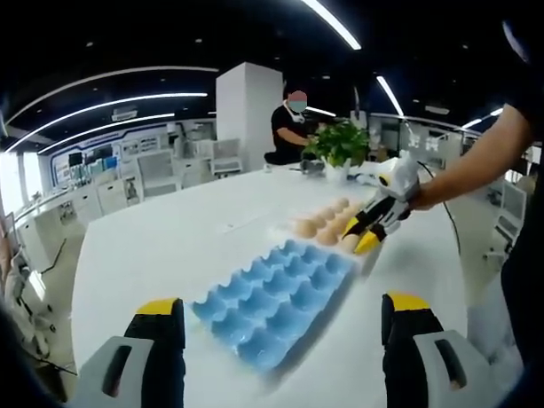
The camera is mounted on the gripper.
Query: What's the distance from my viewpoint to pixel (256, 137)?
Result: approx. 3.46 m
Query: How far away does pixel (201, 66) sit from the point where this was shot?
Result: approx. 3.12 m
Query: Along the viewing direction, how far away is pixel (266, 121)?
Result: approx. 3.52 m
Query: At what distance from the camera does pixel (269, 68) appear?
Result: approx. 3.19 m
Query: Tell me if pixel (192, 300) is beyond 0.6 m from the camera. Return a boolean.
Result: false
